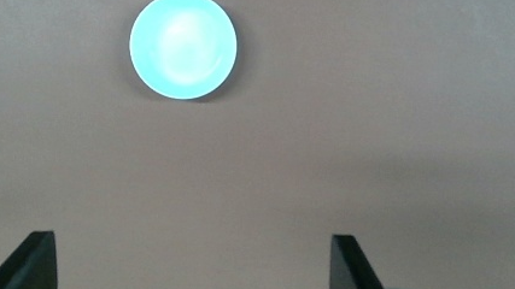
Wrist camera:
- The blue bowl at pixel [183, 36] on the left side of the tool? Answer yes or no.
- yes
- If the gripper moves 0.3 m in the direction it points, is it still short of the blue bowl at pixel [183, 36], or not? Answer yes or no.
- yes
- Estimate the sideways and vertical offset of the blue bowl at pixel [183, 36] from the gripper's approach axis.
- left by 0.038 m, up by 0.060 m
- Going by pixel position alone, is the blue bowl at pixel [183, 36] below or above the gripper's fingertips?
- above
